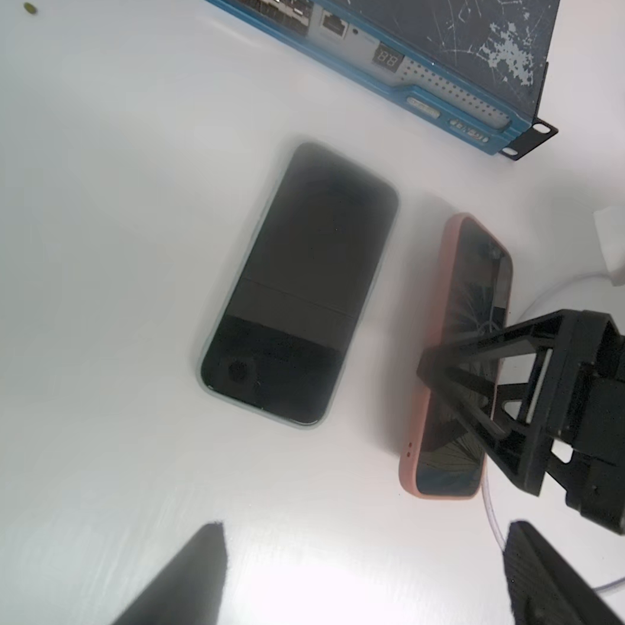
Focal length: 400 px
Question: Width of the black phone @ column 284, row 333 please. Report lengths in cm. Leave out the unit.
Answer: 6.9

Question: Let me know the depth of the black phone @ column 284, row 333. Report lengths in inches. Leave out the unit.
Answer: 8.5

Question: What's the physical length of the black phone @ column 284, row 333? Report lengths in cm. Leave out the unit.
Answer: 14.6

